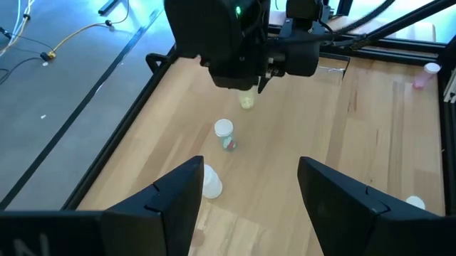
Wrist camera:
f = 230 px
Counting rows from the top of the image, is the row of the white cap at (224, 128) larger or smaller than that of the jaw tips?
The row number is smaller for the white cap at (224, 128).
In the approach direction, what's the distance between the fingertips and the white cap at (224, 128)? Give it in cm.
21.6 cm or so.
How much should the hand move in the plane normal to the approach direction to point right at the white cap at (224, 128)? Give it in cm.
The alignment correction needed for the white cap at (224, 128) in the gripper's frame is 2.0 cm to the left and 5.6 cm down.
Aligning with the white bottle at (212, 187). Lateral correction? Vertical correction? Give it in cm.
Jog 3.5 cm to the left and 12.5 cm down.
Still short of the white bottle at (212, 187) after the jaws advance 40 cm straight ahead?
no
